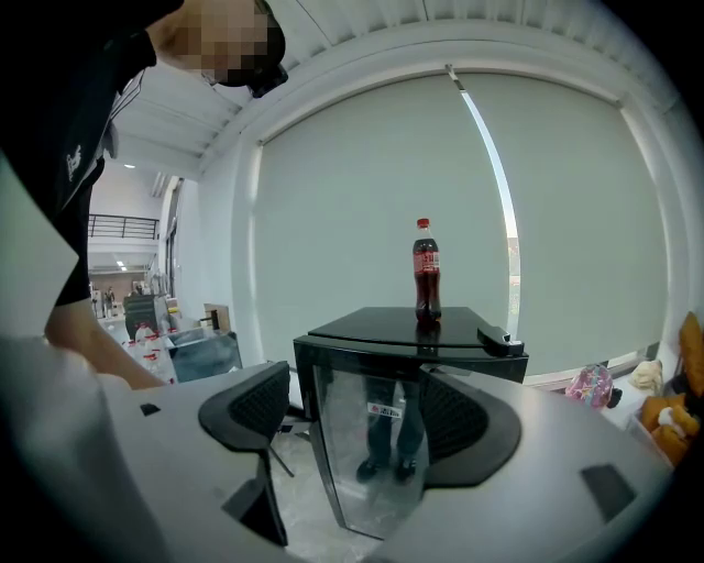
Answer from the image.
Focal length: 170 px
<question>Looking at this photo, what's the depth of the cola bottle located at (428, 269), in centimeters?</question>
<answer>32.8 cm</answer>
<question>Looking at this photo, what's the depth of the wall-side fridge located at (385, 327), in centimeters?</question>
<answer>34.4 cm</answer>
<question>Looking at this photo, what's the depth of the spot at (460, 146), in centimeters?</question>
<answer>59.5 cm</answer>
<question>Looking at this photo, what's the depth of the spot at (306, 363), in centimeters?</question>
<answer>27.8 cm</answer>
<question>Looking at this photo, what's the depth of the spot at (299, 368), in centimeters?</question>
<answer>28.6 cm</answer>
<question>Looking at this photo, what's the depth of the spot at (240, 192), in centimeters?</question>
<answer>108.3 cm</answer>
